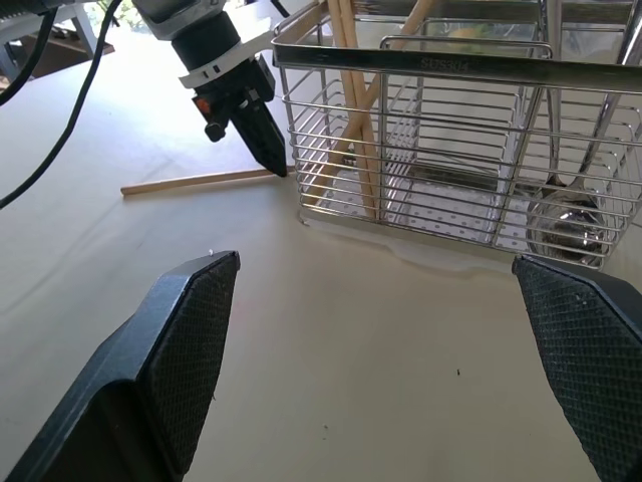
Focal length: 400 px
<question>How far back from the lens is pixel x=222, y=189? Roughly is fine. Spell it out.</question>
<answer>Thirty-six centimetres</answer>
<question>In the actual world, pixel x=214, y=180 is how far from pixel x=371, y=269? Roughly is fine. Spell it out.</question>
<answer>Eighteen centimetres</answer>
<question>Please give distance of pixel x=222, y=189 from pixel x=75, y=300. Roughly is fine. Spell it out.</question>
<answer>Fifteen centimetres</answer>
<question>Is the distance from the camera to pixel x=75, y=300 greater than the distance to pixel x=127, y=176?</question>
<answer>No</answer>
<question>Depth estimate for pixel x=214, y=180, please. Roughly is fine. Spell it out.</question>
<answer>Thirty-seven centimetres</answer>
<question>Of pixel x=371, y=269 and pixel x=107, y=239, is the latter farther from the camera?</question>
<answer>Yes</answer>
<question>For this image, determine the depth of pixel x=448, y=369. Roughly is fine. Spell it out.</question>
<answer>Twenty-one centimetres</answer>
